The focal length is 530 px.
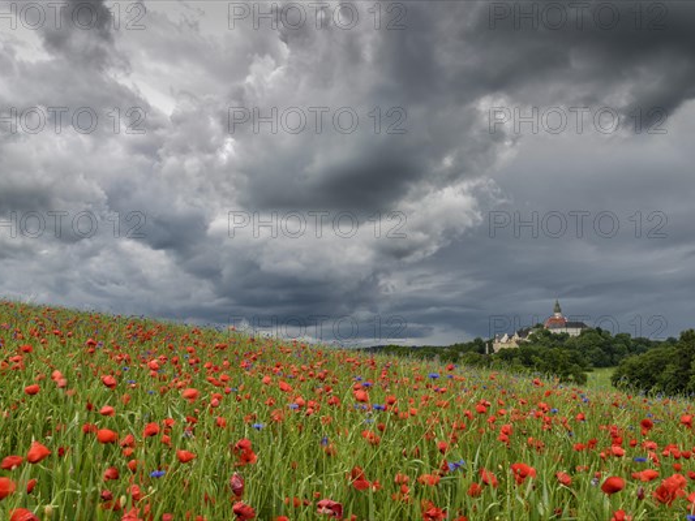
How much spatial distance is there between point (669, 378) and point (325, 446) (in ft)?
182

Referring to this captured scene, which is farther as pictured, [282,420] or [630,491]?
[282,420]

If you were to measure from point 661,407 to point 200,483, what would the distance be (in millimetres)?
9758

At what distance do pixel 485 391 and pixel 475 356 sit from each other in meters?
26.2

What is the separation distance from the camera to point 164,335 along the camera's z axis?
12.0m

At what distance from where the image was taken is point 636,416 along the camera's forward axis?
27.1 feet

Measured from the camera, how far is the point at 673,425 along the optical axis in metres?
7.84

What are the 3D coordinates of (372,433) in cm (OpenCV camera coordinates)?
(19, 132, 403)

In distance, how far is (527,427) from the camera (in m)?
5.86

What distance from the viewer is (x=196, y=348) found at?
10.3 m

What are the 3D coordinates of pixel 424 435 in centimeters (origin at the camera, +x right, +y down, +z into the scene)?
(63, 145, 436)

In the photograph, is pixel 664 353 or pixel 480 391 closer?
pixel 480 391

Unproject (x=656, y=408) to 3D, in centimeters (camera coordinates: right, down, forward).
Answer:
(568, 273, 966)

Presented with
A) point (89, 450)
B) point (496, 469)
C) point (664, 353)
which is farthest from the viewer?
point (664, 353)

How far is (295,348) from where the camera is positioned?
12.8 m

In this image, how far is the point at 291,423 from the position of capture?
4633 millimetres

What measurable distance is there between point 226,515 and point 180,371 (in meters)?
4.42

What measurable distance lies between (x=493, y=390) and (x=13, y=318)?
32.4 ft

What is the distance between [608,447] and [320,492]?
365 centimetres

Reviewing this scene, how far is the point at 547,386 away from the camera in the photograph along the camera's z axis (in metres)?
10.3

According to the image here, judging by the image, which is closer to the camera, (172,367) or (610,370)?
(172,367)

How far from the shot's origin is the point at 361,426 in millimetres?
4947

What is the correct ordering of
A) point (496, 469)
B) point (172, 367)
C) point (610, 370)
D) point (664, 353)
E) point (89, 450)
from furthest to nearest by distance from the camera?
point (610, 370) > point (664, 353) > point (172, 367) > point (496, 469) > point (89, 450)
